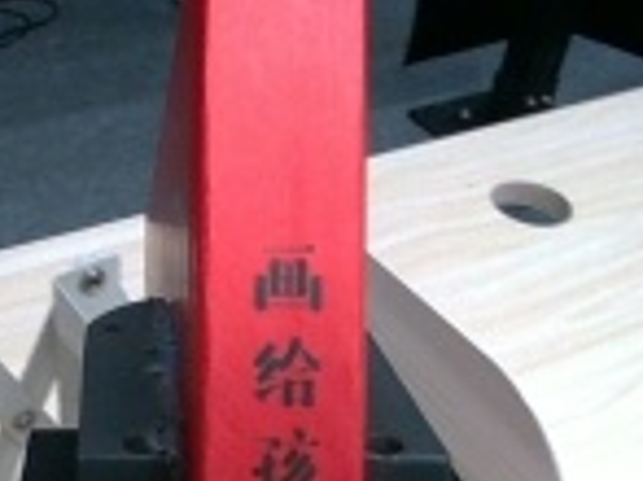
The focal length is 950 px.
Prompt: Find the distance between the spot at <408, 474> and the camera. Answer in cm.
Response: Approximately 7.9 cm.

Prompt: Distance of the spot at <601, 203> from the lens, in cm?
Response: Somewhere near 64.7 cm.

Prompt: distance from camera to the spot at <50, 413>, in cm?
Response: Maybe 30.9 cm.

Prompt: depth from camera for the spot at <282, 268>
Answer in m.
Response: About 0.069 m.

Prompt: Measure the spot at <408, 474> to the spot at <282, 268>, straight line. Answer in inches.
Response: I get 0.9 in.

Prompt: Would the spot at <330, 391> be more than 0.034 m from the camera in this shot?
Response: yes

